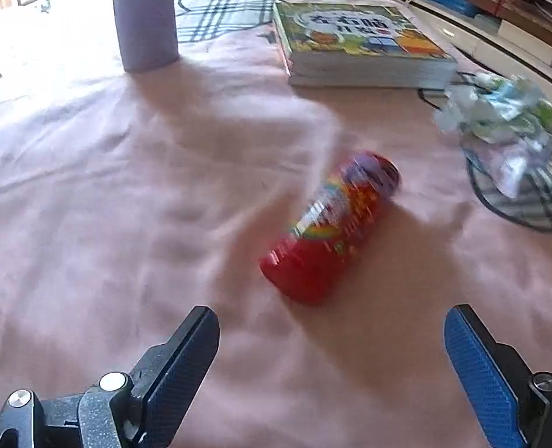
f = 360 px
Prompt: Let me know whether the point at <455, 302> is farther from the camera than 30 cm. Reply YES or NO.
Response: NO

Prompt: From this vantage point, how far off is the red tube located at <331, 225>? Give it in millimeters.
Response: 163 mm

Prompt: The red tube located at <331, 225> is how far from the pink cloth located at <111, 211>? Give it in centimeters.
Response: 13.1 cm

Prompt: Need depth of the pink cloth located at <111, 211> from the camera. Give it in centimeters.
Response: 20.2 cm

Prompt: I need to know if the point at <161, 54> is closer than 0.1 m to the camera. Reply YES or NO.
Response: NO

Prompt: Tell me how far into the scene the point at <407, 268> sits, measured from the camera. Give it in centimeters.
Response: 17.6 cm

